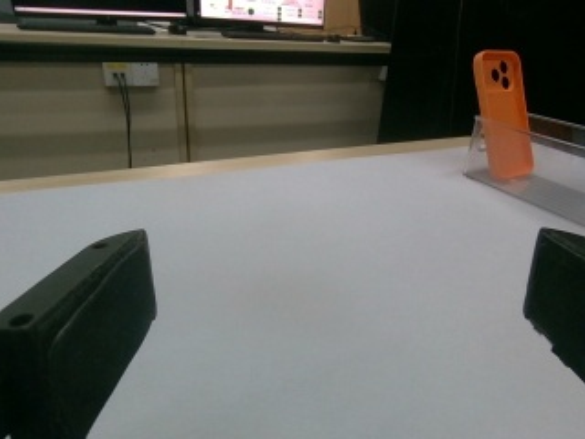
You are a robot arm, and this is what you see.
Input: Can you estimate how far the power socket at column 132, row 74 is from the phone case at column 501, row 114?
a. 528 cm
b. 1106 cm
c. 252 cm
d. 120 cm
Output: d.
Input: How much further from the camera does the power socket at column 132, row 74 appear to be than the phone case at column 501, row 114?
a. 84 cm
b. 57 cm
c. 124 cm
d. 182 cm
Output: a.
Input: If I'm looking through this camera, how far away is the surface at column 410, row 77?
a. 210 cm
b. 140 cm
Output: b.
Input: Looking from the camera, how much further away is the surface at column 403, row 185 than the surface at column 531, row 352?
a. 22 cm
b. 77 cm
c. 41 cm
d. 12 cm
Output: a.
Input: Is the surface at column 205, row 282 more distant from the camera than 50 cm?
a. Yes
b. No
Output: b.
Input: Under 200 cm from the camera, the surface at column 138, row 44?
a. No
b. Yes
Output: b.
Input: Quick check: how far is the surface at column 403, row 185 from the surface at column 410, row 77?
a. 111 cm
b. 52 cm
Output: a.
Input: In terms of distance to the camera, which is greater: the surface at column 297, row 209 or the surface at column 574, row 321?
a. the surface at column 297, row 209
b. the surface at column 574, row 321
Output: a.
